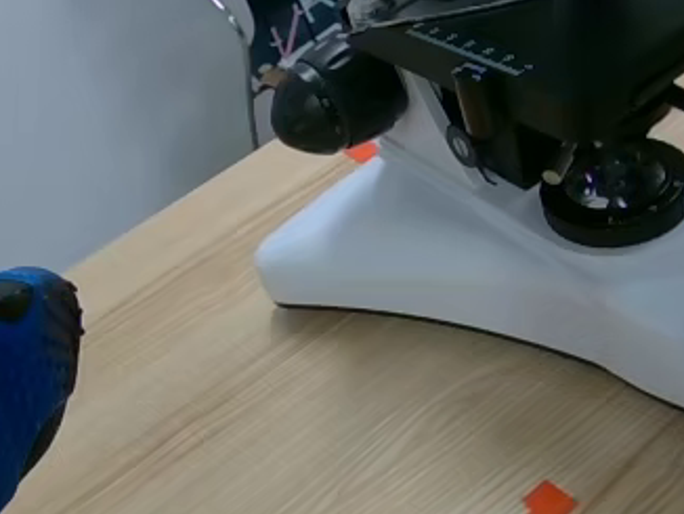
The camera's distance to the spot at x=28, y=49 is greater than its distance to the spot at x=378, y=1 by 1027 mm.
Comparing how far the spot at x=311, y=481 and the spot at x=53, y=17 are from the camera, the farther is the spot at x=53, y=17.
Of the spot at x=443, y=47 and the spot at x=116, y=59, the one sitting further away is the spot at x=116, y=59.
Measured from the camera, the spot at x=231, y=420 is 439 mm away.
